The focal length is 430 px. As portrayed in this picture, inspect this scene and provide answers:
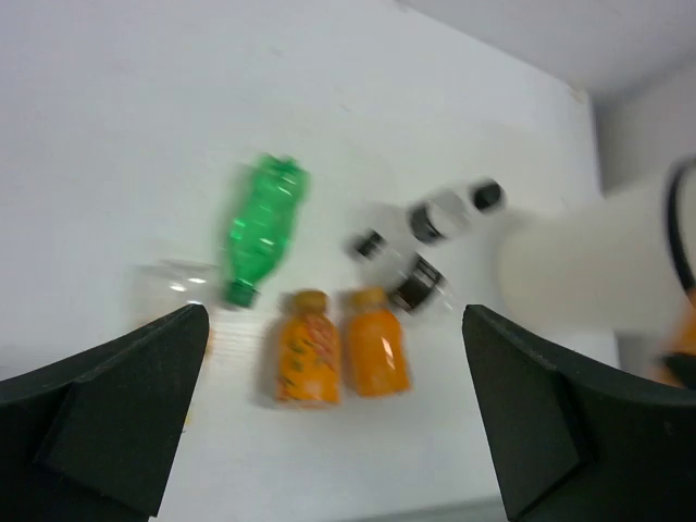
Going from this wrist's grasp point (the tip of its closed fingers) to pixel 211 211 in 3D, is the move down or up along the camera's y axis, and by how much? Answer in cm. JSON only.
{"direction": "up", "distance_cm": 7.5}

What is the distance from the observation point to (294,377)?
39.2 cm

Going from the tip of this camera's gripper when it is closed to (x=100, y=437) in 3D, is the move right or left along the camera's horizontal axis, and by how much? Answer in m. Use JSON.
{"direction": "left", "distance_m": 0.046}

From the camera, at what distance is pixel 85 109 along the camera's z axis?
0.408 metres

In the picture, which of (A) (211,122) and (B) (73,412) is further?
(A) (211,122)

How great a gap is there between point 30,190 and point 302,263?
263 mm

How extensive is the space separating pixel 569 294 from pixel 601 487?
0.507 meters

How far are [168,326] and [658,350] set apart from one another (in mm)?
844

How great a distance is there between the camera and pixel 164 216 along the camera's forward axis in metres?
0.423

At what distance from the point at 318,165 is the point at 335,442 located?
1.047ft

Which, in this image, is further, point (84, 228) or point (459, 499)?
point (459, 499)

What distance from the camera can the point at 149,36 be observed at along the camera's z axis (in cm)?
45.1

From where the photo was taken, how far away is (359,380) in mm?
451

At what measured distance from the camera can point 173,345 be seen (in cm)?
12.2

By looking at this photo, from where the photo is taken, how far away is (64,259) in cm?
37.7

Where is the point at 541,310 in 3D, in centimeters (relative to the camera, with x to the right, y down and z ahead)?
(25.7, 5.9, 57.2)

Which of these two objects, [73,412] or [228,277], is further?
[228,277]

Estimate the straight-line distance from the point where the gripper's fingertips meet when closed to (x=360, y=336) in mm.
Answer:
311

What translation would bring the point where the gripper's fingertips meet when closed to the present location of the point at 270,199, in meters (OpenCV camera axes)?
(-0.076, -0.084, 0.280)

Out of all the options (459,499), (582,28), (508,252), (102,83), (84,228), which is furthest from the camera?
(582,28)

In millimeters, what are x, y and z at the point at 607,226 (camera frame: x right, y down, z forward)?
(288, -45, 472)

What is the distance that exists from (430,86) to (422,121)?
0.064 metres

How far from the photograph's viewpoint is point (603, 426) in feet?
0.221

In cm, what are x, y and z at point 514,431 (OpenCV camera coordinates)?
(4.0, 4.0, 10.4)

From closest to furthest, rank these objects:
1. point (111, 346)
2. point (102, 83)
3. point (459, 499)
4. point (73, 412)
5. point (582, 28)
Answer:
point (73, 412), point (111, 346), point (102, 83), point (459, 499), point (582, 28)

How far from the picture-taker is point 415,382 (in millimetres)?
522

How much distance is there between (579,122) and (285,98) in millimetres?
585
